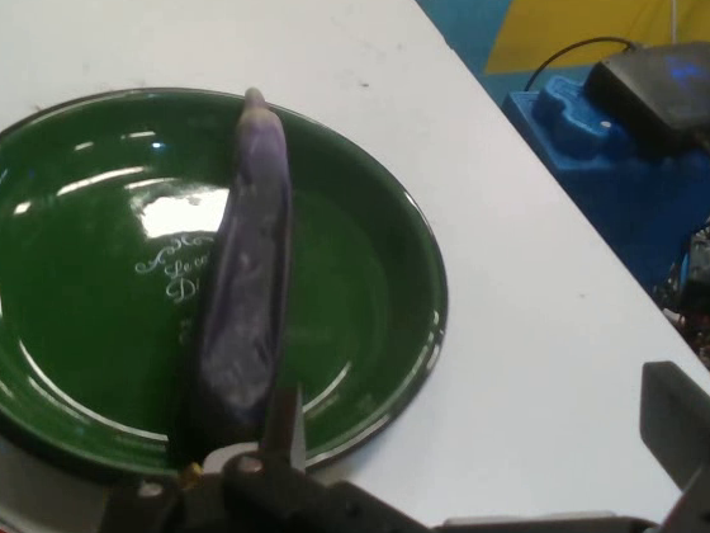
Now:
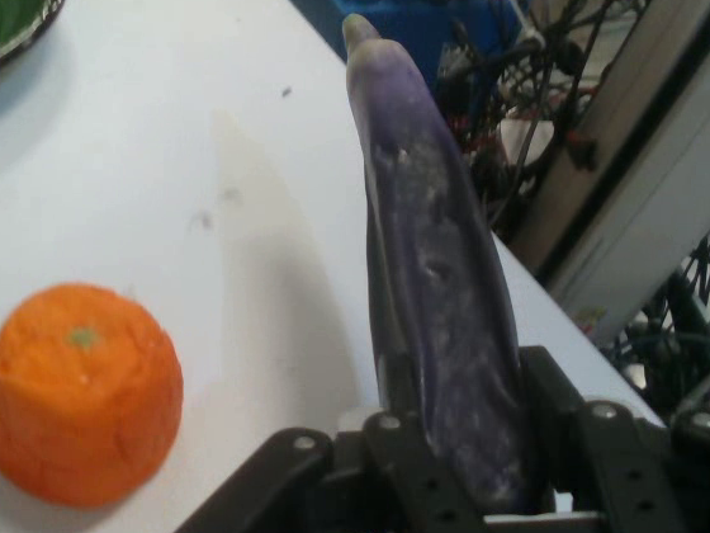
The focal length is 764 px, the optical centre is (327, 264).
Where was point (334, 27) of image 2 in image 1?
hidden
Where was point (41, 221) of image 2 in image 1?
out of view
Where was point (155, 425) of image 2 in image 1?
out of view
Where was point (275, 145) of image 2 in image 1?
[654, 479]
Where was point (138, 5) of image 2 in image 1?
[481, 275]
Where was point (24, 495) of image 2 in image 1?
out of view
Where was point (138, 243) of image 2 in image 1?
out of view
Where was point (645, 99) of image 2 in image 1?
out of view
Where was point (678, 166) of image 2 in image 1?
out of view
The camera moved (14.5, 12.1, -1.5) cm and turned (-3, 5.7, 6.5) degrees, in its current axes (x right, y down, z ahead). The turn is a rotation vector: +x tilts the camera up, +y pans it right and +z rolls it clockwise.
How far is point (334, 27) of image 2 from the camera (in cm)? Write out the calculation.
In image 1: hidden, so can't triangulate
Estimated depth ≈ 97.3 cm
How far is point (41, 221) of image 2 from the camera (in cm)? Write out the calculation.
In image 1: out of view, so can't triangulate
Estimated depth ≈ 31.5 cm
